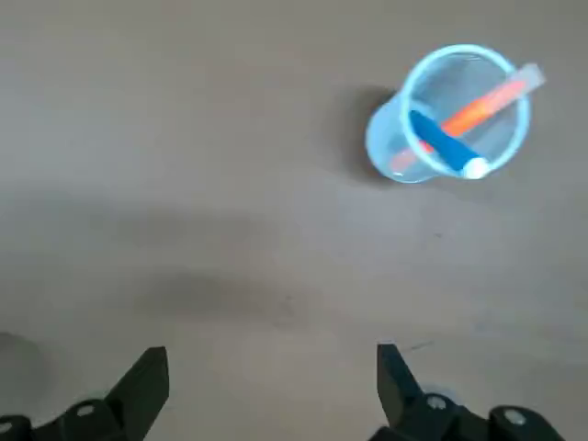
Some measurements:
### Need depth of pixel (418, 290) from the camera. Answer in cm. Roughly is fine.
Roughly 34 cm from the viewpoint.

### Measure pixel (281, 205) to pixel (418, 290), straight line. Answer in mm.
Straight line: 155 mm.

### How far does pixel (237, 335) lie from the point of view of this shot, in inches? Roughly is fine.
It's 13 in away.

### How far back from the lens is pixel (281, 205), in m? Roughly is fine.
The depth is 0.33 m.

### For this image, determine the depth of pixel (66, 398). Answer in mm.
The camera is 327 mm from pixel (66, 398).

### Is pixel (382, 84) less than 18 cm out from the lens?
no

